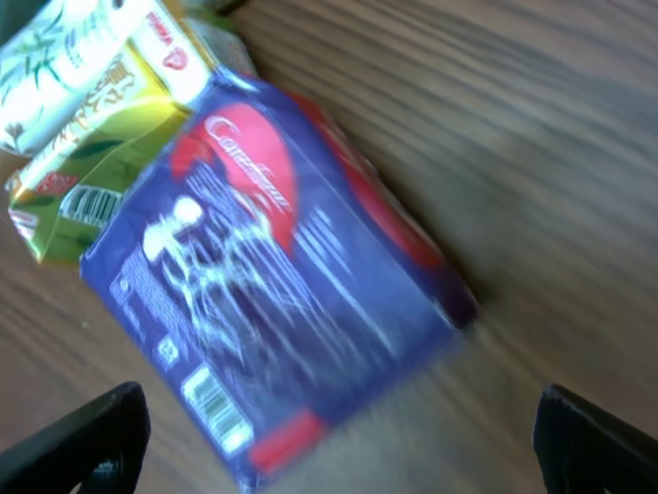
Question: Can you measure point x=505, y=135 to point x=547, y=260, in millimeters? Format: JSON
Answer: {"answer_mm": 54}

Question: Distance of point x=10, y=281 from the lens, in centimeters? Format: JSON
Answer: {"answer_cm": 30.0}

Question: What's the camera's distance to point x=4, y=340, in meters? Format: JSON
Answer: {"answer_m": 0.307}

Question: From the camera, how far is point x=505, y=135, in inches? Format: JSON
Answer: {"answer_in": 7.0}

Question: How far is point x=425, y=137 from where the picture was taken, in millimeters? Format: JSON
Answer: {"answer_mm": 191}

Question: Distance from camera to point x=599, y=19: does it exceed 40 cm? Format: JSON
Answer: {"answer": false}

